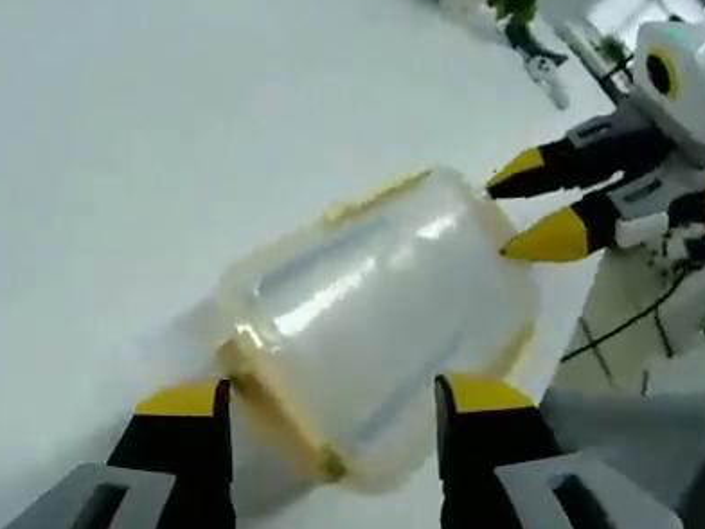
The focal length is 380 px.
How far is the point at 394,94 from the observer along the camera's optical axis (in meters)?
0.36

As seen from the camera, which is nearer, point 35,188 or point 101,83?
point 35,188

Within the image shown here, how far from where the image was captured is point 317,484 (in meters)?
0.18

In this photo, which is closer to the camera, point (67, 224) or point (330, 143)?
point (67, 224)

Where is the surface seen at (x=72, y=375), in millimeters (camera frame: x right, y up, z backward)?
(-127, -58, -138)

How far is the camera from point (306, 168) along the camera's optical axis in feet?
0.85

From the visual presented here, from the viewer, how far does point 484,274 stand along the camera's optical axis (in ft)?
0.64

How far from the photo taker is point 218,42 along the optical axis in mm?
261

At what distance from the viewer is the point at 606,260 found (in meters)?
2.42

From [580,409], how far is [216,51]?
0.43 metres

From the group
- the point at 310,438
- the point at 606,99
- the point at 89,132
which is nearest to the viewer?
the point at 310,438

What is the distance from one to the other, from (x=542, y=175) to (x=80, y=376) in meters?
0.28

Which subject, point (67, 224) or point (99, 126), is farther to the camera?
point (99, 126)

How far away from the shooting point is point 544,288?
361mm

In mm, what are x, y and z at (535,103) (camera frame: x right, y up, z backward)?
(341, 281, -598)

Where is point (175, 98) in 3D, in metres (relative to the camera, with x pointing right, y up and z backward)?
(-0.121, 0.110, -0.221)

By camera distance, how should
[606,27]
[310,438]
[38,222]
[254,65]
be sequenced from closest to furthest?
[310,438] → [38,222] → [254,65] → [606,27]

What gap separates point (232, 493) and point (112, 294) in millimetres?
115

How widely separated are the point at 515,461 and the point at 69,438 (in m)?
0.17

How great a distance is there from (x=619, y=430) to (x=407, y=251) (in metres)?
0.26

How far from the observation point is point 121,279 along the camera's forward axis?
16.7cm

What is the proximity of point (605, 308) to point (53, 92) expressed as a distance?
2.72m

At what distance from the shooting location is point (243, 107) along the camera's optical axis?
24.9cm
